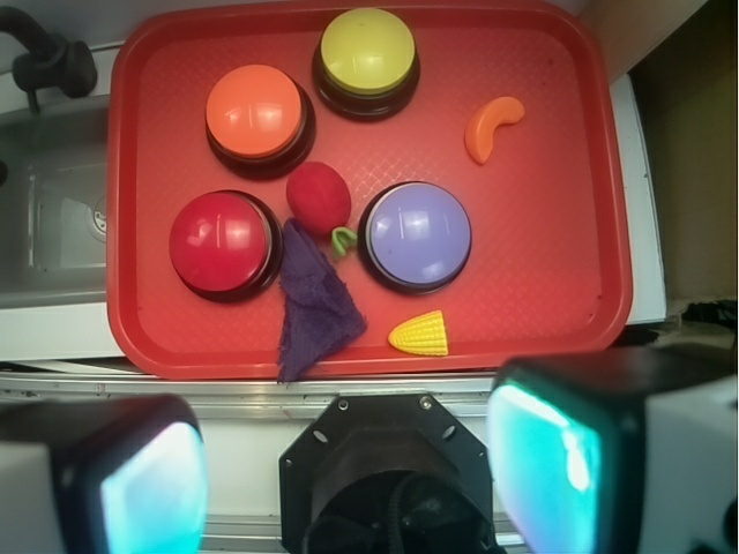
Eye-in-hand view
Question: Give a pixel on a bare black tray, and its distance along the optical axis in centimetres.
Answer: I can't find the bare black tray in this picture.

Question: depth of the tray located at column 577, row 230
Give it in centimetres.
Answer: 31 cm

